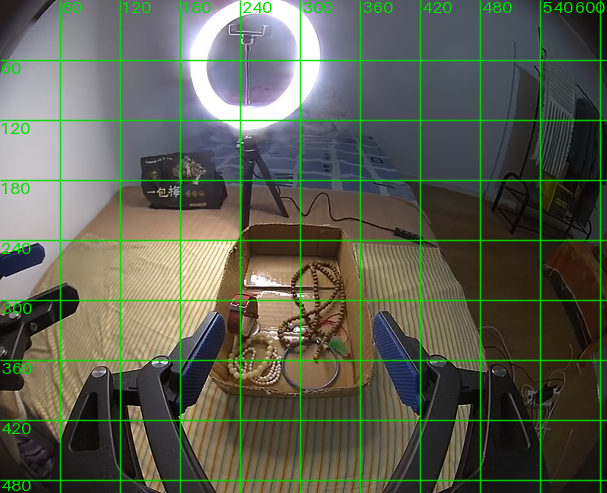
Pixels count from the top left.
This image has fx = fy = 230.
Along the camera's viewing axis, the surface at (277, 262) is 39.9 cm out.
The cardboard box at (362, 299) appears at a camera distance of 27.9 cm.
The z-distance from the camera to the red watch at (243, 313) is 25.8 cm.
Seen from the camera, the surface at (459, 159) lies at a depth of 143.0 cm.
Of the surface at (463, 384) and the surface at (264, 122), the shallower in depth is the surface at (463, 384).
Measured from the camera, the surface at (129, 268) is 38.0 cm away.
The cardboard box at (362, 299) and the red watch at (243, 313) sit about 14.6 cm from each other.
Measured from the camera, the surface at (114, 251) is 41.1 cm away.
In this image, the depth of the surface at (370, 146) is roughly 117.1 cm.
